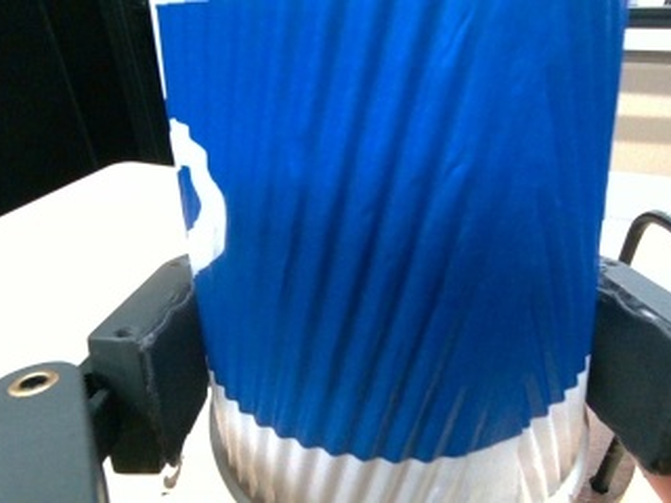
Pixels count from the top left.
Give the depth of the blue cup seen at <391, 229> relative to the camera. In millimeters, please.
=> 50 mm
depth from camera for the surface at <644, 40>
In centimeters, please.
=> 118.7 cm
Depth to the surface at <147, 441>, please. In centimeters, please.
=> 7.0 cm
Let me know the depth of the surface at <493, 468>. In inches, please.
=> 2.5 in
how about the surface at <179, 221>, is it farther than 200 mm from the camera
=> yep
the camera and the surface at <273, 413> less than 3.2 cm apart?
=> nope
